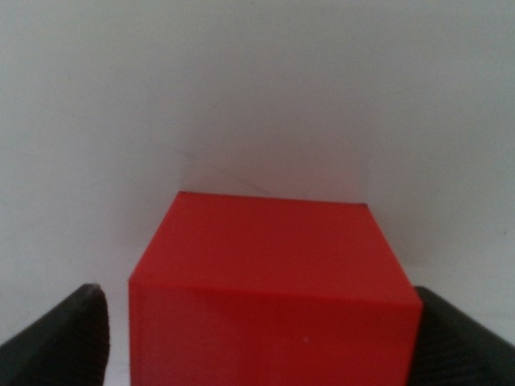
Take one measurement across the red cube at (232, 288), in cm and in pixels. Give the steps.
True span ≈ 5.6 cm
Endpoints: (129, 288), (412, 288)
Apparent span = 412 - 129 = 283 px
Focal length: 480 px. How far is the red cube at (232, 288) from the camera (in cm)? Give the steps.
Distance from the camera = focal length * true span / apparent span = 480 * 5.6 / 283 = 9.5 cm
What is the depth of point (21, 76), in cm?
12.9
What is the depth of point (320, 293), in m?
0.090
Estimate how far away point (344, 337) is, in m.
0.092
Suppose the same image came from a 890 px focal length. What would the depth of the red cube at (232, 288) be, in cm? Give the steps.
Distance from the camera = focal length * true span / apparent span = 890 * 5.6 / 283 = 17.6 cm
